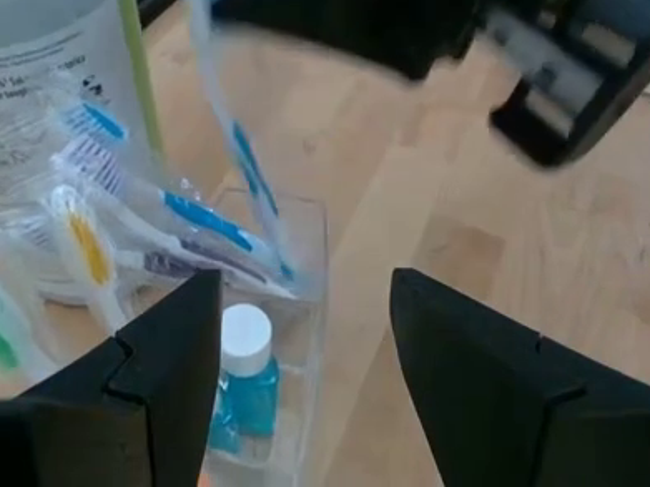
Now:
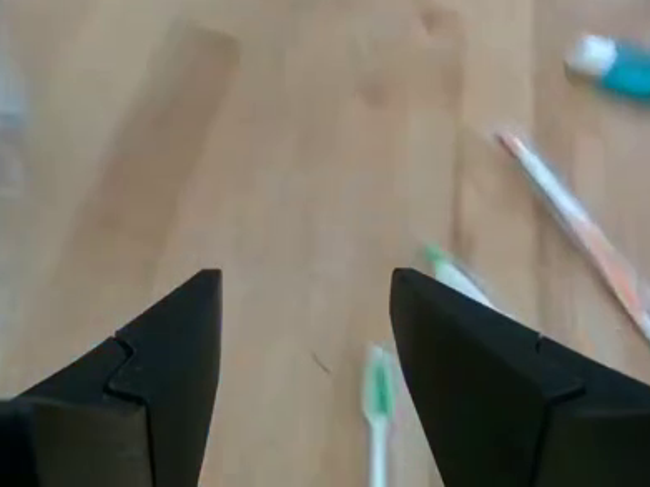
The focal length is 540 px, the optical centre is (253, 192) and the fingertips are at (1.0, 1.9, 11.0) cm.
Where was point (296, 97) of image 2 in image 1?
[562, 305]
